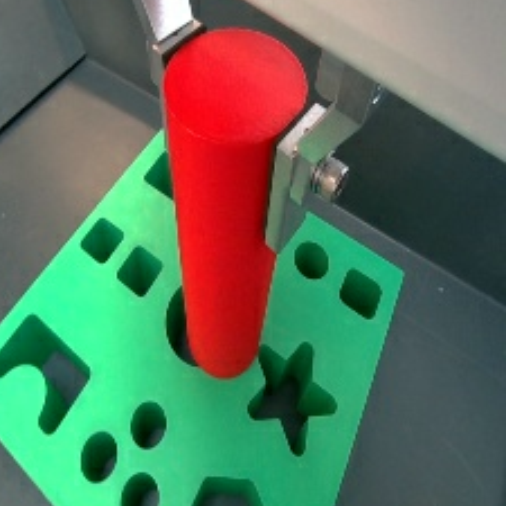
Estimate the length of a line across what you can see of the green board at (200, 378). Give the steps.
Real size ≈ 23.0 cm
Edges: (30, 288), (346, 455)
Size in pixels = √((346 − 30)² + (455 − 288)²) = 357 px
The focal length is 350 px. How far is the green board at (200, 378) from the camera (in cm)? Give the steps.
Depth = focal length × real size / size in pixels = 350 × 23.0 / 357 = 22.5 cm
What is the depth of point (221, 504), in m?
0.236
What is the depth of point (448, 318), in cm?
30.3
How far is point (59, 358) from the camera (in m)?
0.282
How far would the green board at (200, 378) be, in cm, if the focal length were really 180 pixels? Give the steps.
Depth = focal length × real size / size in pixels = 180 × 23.0 / 357 = 11.6 cm
